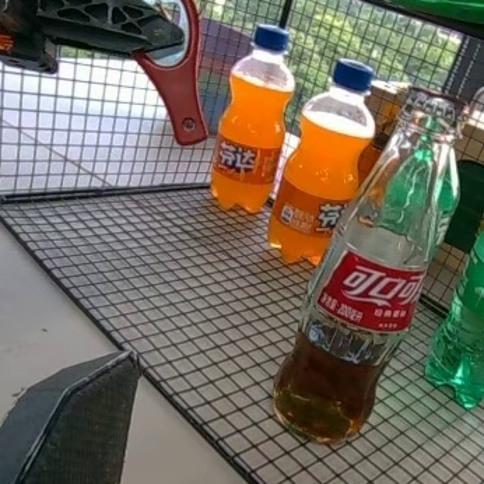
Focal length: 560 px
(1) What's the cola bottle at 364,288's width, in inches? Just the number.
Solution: 1.9
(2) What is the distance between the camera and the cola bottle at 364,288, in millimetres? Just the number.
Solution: 254
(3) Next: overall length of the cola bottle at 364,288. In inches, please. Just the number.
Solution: 7.0
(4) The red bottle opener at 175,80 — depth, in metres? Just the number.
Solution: 0.325
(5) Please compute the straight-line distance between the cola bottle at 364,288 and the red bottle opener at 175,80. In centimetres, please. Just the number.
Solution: 17.7
